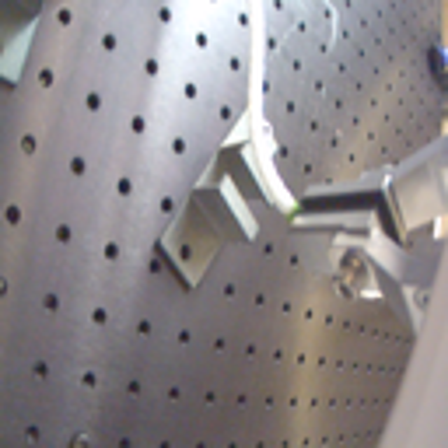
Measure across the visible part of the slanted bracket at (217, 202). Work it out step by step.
Real span ~ 3.7 cm
Edges: (194, 187), (258, 229)
Span in the image = sqrt((258 - 194)**2 + (229 - 187)**2) = 77 px
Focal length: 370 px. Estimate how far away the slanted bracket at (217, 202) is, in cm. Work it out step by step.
Depth = focal length * real span / span in the image = 370 * 3.7 / 77 = 17.8 cm
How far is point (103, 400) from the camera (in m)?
0.17
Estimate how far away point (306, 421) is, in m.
0.26
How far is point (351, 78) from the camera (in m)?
0.28
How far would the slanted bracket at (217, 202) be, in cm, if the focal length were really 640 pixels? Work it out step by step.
Depth = focal length * real span / span in the image = 640 * 3.7 / 77 = 30.8 cm
